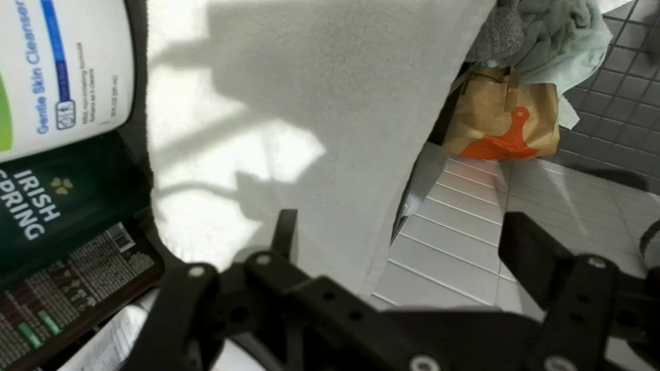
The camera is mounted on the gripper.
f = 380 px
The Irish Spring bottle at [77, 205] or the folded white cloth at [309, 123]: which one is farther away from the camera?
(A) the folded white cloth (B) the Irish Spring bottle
(B)

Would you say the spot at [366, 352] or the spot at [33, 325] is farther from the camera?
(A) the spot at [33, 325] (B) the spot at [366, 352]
(A)

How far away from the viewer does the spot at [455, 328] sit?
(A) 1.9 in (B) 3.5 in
(B)

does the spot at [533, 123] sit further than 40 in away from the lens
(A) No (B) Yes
(A)

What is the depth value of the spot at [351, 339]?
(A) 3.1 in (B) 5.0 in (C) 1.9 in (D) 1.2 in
(A)

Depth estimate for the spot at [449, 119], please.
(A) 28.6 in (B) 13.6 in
(A)

